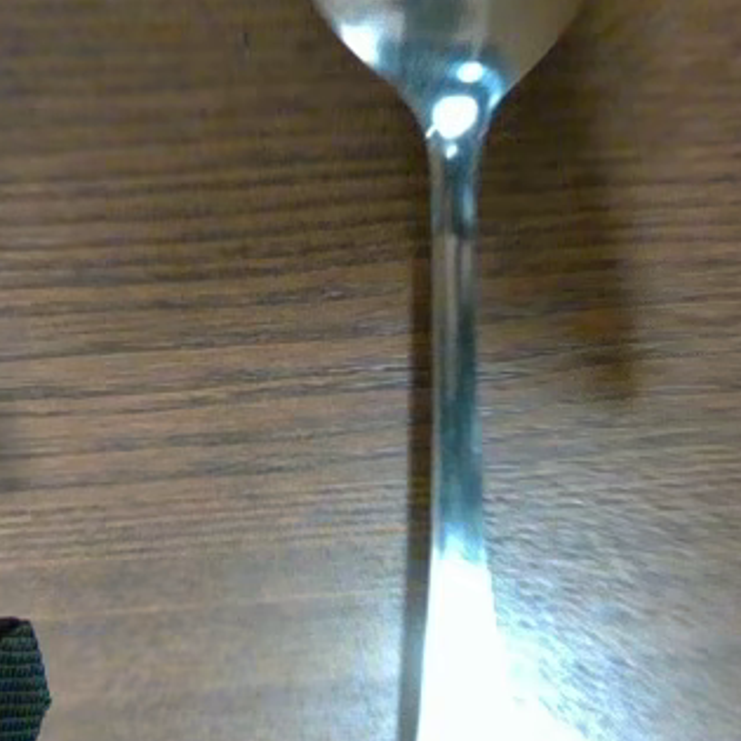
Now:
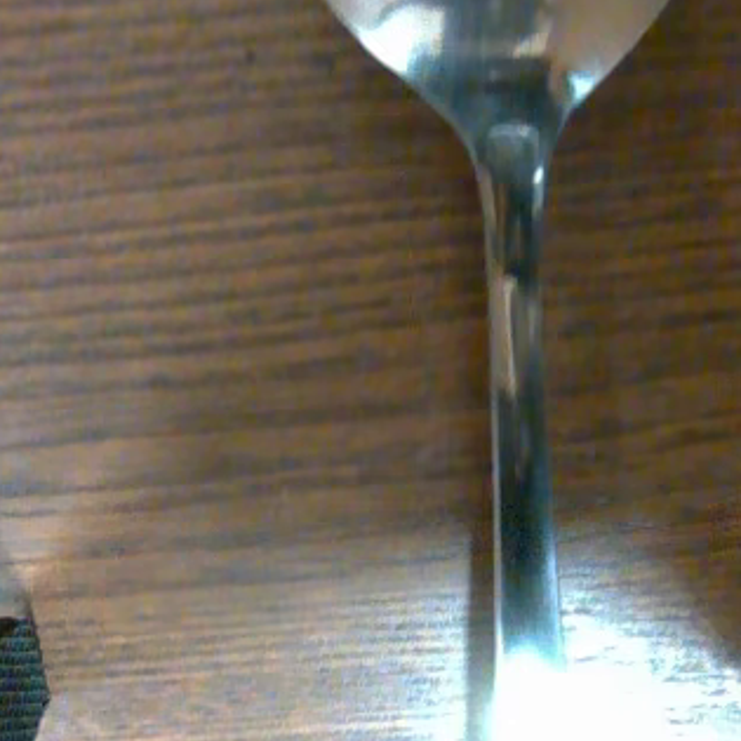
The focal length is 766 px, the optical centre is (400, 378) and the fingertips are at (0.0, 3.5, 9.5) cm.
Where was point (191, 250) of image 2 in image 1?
[192, 196]
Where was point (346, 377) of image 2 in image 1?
[316, 302]
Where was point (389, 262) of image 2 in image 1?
[353, 212]
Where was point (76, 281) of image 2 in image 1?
[97, 218]
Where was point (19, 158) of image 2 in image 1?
[49, 112]
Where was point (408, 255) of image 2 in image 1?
[368, 207]
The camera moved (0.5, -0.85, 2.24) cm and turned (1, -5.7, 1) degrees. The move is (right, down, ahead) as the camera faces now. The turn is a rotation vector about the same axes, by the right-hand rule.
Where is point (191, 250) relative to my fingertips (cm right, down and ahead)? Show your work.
Match in image 1: (192, 196)
Lens distortion: small
Without the rotation = (192, 196) rotated by (-1, 5.7, -1) degrees = (270, 217)
Disparity in x = 270 - 191 = 79 px
Pixels from centre = 270 - 400 = -130 px
Depth = (focal length * move right - pixels from centre * move ahead) / disparity = (766 * 0.5 - (-130) * 2.24) / 79 = (383 - (-291.2)) / 79 = 674.2 / 79 = 8.5 cm
Right of the camera = (x - centre x) * depth / focal length = (191 - 400) * 8.5 / 766 = -2.3 cm
Down from the camera = (y - centre y) * depth / focal length = (250 - 378) * 8.5 / 766 = -1.4 cm
From the fingertips = (right, down, depth) - fingertips = (-2.3, -1.4, 8.5) - (0.0, 3.5, 9.5) = (-2.3, -4.9, -1.0) cm
Is that point where the fingertips would close? no
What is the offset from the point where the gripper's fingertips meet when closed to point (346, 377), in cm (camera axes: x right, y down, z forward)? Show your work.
Match in image 1: (316, 302)
Lens distortion: small
Without the rotation = (316, 302) rotated by (-1, 5.7, -1) degrees = (391, 317)
Disparity in y = 317 - 377 = -60 px
Pixels from centre = 317 - 378 = -61 px
Depth = (focal length * move down - pixels from centre * move ahead) / disparity = (766 * (-0.85) - (-61) * 2.24) / (-60) = (-651.1 - (-136.64)) / (-60) = -514.46 / (-60) = 8.6 cm
Right of the camera = (x - centre x) * depth / focal length = (346 - 400) * 8.6 / 766 = -0.6 cm
Down from the camera = (y - centre y) * depth / focal length = (377 - 378) * 8.6 / 766 = 0.0 cm
From the fingertips = (right, down, depth) - fingertips = (-0.6, 0.0, 8.6) - (0.0, 3.5, 9.5) = (-0.6, -3.5, -0.9) cm
Is that point where the fingertips would close? no
